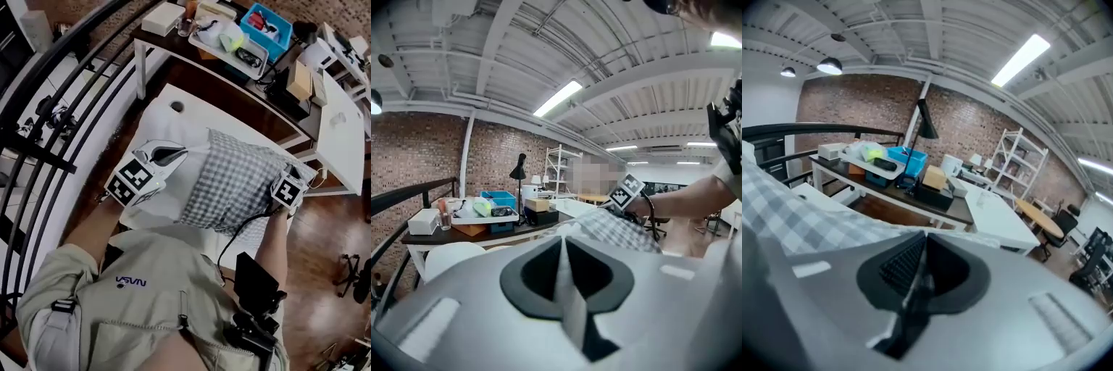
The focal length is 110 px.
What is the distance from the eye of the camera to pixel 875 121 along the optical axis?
2475 mm

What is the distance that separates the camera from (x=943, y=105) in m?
2.19

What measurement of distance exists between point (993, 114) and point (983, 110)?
27.4 centimetres

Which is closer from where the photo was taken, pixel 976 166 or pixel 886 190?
pixel 886 190

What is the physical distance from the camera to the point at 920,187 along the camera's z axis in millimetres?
567

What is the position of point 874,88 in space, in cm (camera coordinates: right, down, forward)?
(-142.8, -258.0, 213.9)

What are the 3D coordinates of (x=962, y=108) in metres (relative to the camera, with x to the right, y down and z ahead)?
(0.831, -1.803, 2.166)

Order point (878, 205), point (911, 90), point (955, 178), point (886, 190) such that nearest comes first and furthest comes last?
point (886, 190), point (955, 178), point (878, 205), point (911, 90)

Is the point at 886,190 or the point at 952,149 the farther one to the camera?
the point at 952,149

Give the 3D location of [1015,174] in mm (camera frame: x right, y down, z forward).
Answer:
(2451, -292, 2559)

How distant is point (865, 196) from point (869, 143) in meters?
1.23

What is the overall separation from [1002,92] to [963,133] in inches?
50.33

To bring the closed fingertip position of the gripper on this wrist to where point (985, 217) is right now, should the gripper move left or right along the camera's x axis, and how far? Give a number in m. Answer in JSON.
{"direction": "right", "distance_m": 0.387}

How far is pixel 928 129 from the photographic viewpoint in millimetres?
592

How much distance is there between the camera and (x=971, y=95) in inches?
78.34

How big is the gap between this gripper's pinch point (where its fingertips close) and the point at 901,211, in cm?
155.5

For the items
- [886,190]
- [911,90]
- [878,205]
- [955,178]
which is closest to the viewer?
[886,190]

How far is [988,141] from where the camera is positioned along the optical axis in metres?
2.37

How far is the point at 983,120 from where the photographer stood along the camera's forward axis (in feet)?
7.22

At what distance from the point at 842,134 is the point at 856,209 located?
9.513ft

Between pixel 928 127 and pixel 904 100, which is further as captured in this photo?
pixel 904 100

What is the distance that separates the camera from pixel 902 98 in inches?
86.94

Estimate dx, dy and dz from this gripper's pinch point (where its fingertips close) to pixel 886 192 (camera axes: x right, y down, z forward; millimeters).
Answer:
(-210, -7, 453)

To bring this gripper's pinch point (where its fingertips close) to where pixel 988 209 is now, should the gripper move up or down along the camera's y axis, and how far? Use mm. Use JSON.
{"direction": "down", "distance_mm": 141}

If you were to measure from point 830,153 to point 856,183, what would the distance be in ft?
1.09

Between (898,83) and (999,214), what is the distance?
3.34m

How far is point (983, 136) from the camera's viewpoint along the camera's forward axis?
2351mm
